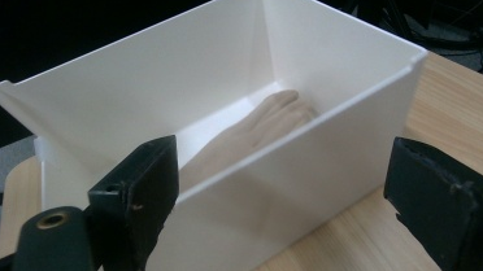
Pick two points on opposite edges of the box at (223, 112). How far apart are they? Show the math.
Real size ≈ 25.2 cm
Endpoints: (185, 13), (278, 250)
Size in pixels = √((278 - 185)² + (250 - 13)²) = 255 px
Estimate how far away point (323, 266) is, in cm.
24.1
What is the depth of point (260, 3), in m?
0.324
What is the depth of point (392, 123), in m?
0.206
